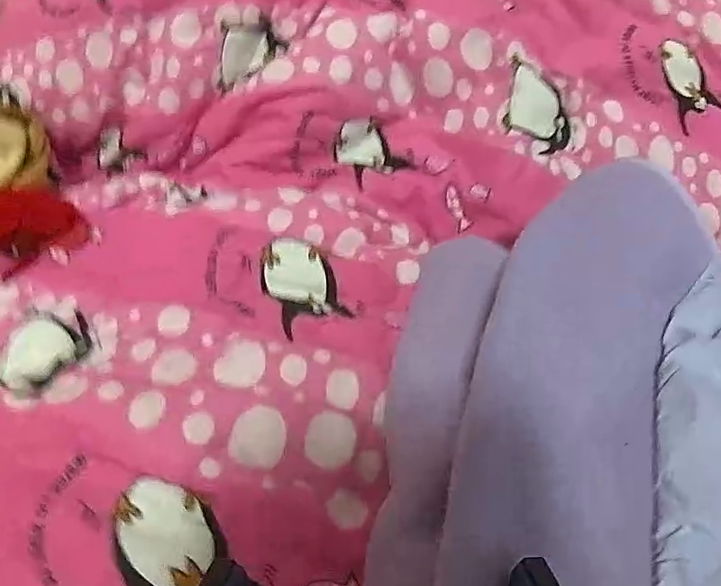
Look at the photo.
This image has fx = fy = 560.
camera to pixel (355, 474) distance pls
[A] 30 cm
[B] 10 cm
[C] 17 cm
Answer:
[C] 17 cm
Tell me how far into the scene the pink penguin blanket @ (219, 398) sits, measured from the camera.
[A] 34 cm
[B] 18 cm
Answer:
[B] 18 cm
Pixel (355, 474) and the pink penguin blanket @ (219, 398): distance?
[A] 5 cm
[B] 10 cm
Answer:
[A] 5 cm
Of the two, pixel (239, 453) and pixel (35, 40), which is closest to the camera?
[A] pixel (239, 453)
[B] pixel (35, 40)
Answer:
[A] pixel (239, 453)
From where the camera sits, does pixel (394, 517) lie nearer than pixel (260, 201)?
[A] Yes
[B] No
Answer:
[A] Yes
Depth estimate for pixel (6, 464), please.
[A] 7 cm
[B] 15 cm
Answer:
[B] 15 cm
